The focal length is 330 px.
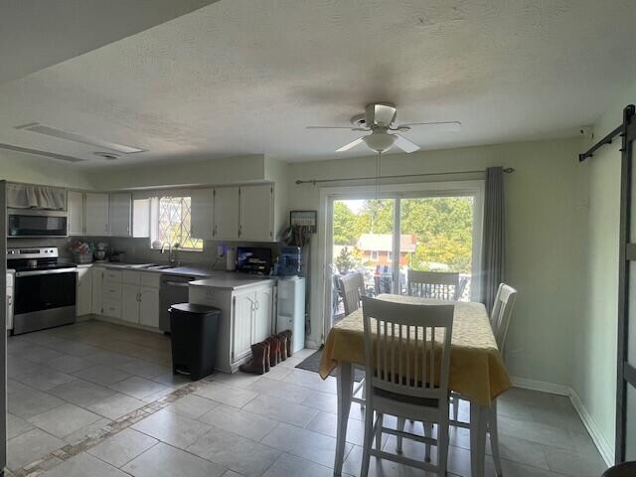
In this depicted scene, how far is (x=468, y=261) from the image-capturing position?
11.5ft

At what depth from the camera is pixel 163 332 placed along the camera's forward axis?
4590 millimetres

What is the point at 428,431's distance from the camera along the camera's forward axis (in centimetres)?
225

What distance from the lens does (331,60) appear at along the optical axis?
1.75m

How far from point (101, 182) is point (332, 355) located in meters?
5.05

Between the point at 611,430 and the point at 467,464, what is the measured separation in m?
0.98

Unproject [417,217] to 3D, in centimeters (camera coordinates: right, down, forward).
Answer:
(113, -24, 376)

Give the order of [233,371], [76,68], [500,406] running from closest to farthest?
[76,68], [500,406], [233,371]

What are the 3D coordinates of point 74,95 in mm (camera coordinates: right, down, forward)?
(-1686, -986, 2303)

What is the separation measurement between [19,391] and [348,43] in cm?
380

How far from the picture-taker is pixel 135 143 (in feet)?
11.6

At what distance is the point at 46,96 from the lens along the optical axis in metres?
2.34

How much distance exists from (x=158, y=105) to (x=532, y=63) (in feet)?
7.92

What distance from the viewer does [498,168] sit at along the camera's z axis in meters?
3.22

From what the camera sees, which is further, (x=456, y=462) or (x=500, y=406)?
(x=500, y=406)

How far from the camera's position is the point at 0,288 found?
6.40 feet

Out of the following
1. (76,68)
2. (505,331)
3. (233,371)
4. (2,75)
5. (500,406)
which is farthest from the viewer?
(233,371)

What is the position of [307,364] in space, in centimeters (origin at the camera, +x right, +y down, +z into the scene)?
(-12, 140, 371)

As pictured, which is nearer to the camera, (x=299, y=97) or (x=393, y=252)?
(x=299, y=97)

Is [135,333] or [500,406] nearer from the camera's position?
[500,406]

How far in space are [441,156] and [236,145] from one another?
2207 millimetres

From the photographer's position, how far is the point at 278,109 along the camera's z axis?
250 centimetres

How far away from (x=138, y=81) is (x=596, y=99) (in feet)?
9.78
